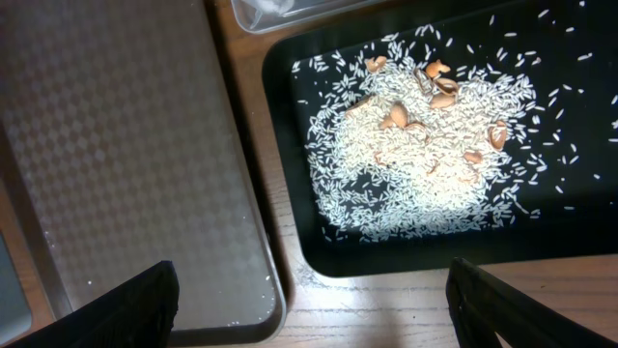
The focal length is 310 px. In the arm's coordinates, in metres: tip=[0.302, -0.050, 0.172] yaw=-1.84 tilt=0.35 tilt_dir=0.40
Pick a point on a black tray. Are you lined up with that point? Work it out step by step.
Black tray: pixel (570, 233)
Going straight down, the gripper lands at: (353, 180)
Error right in the image ≈ 0.161 m
Error up in the image ≈ -0.030 m
Image right, in the arm's axes = (cos(yaw), sin(yaw)) = (cos(-1.84), sin(-1.84)) = (-0.266, -0.964)
Image up, in the arm's axes = (-sin(yaw), cos(yaw)) = (0.964, -0.266)
Move = error right × image right + error up × image up = 0.161 × (-0.266, -0.964) + (-0.030) × (0.964, -0.266) = (-0.072, -0.147) m
New position = tip + move = (0.302, -0.050) + (-0.072, -0.147) = (0.230, -0.197) m
Distance to move = √((-0.072)² + (-0.147)²) = 0.164 m
Lined up (within 0.02 m)? 0.164 ≥ 0.02, so no
